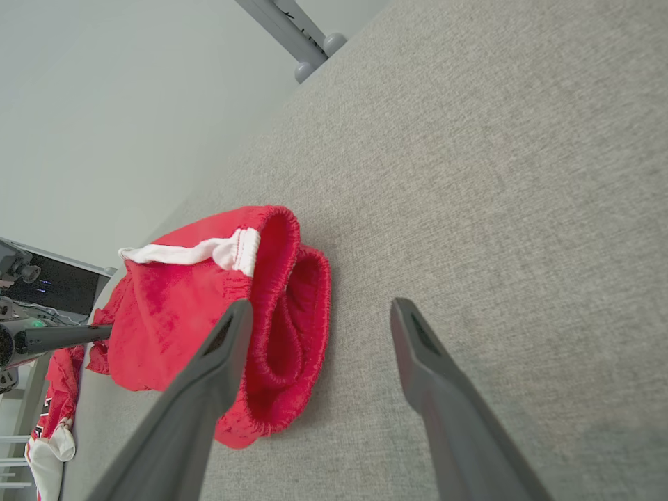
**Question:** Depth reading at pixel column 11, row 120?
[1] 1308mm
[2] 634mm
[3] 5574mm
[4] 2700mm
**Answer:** 2

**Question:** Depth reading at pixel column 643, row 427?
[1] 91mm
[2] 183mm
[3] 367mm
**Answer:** 1

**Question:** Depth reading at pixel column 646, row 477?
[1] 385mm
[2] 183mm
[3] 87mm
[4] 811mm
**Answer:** 3

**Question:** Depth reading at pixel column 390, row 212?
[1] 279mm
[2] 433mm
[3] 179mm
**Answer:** 3

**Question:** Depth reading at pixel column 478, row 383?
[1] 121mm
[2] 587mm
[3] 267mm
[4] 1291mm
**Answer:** 1

